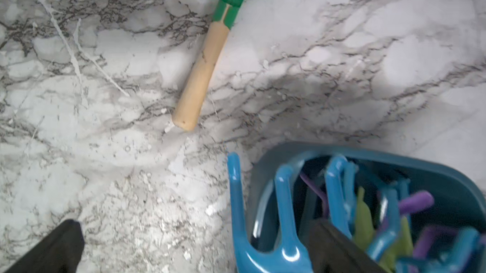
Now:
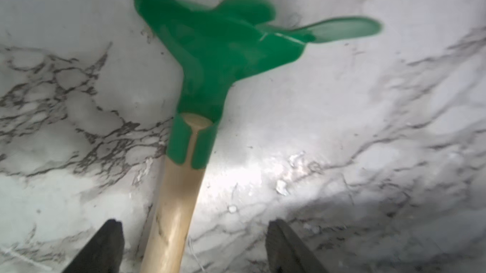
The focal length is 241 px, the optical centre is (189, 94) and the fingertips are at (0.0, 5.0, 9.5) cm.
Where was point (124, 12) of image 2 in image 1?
out of view
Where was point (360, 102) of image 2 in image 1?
[308, 21]
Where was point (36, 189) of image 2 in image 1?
[136, 41]
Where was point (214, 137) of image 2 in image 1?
[235, 16]
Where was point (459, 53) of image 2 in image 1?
[356, 4]
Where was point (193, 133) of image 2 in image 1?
[226, 7]
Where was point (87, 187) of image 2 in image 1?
[163, 45]
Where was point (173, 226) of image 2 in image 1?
[211, 53]
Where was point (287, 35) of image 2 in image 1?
out of view
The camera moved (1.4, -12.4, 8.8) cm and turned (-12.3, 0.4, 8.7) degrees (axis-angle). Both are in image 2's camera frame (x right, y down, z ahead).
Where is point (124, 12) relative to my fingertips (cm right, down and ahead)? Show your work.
Match in image 1: out of view, so can't triangulate
Depth ≈ 9.4 cm
Right of the camera ≈ -2.6 cm
Down from the camera ≈ -3.0 cm
Offset = (right, down, depth) - fingertips = (-2.6, -3.0, 9.4) - (0.0, 5.0, 9.5) = (-2.6, -8.0, -0.1) cm
Between the fingers? no
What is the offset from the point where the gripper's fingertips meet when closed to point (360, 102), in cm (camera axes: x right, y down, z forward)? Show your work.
Match in image 1: (308, 21)
Lens distortion: small
Corrected for the turn = (308, 21) rotated by (12.3, -0.4, -8.7) degrees = (300, -60)
Shift in y = -60 - 102 = -162 px
Pixels from centre = -60 - 94 = -154 px
Depth = (focal length × move down - pixels from centre × move ahead) / shift = (241 × (-12.4) - (-154) × 8.8) / (-162) = (-2988.4 - (-1355.2)) / (-162) = -1633.2 / (-162) = 10.1 cm
Right of the camera = (x - centre x) × depth / focal length = (360 - 189) × 10.1 / 241 = 7.2 cm
Down from the camera = (y - centre y) × depth / focal length = (102 - 94) × 10.1 / 241 = 0.3 cm
Offset = (right, down, depth) - fingertips = (7.2, 0.3, 10.1) - (0.0, 5.0, 9.5) = (7.2, -4.7, 0.6) cm
Between the fingers? no
